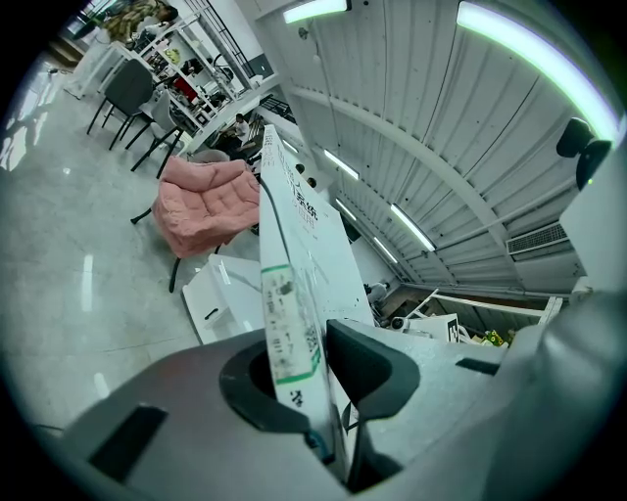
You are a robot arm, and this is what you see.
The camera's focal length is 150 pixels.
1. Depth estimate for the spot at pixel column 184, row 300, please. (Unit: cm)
The spot at pixel column 184, row 300 is at a depth of 74.4 cm.
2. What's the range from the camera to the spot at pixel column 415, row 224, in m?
Measured from the camera, the spot at pixel column 415, row 224 is 2.498 m away.
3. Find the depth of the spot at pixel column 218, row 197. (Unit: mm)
From the lens, the spot at pixel column 218, row 197 is about 1053 mm away.
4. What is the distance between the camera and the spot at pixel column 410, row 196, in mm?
Along the camera's viewing axis, the spot at pixel column 410, row 196 is 2544 mm out.
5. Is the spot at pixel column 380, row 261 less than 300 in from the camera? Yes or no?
yes
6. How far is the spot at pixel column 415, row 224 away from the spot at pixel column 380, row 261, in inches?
Between the spot at pixel column 415, row 224 and the spot at pixel column 380, row 261, the distance is 125.3 in.
